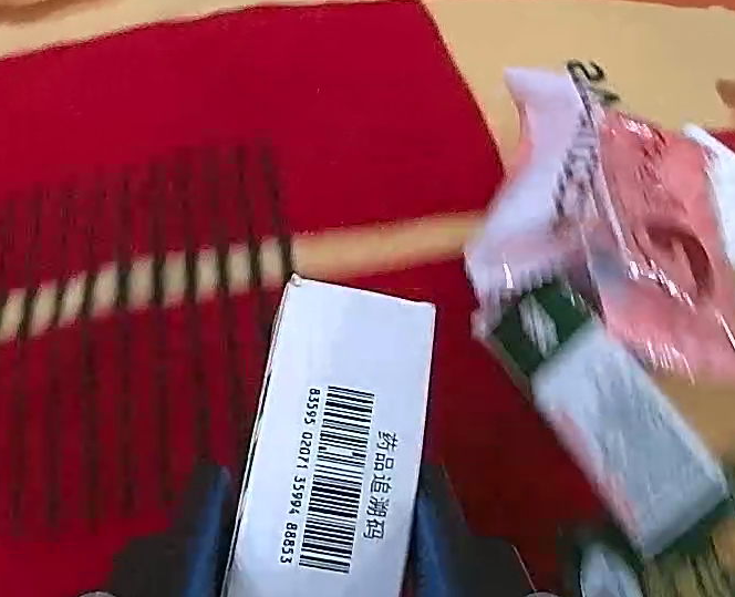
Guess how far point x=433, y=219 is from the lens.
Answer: 20.2 centimetres
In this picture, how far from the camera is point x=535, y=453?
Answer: 16.4 centimetres
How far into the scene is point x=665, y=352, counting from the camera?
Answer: 14.6 centimetres
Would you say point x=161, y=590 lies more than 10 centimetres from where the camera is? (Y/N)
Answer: N
